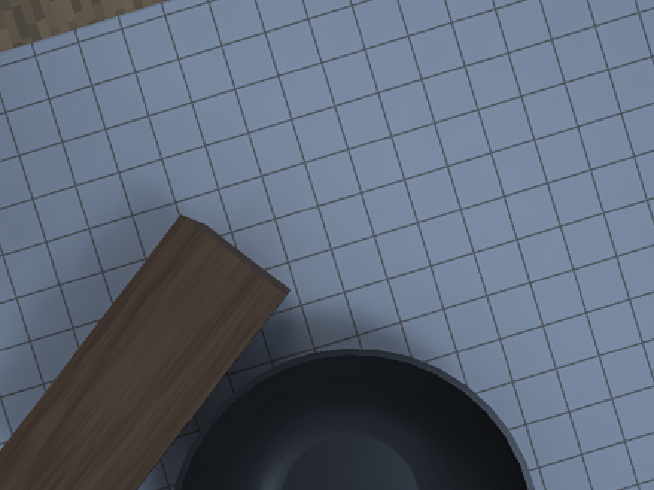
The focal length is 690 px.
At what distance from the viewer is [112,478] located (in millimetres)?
279

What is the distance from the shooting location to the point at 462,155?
0.351 meters

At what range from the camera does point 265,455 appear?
33.7 cm

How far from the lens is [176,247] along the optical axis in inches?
11.14

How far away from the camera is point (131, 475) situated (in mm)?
279

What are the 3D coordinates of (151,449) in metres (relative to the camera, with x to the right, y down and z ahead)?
(-0.072, 0.084, 0.280)

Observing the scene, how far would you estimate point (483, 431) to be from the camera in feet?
1.032

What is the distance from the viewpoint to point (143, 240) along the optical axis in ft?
1.139

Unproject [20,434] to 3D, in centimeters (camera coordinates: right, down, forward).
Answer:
(-12.6, 7.8, 27.9)

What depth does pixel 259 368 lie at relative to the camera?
346 mm
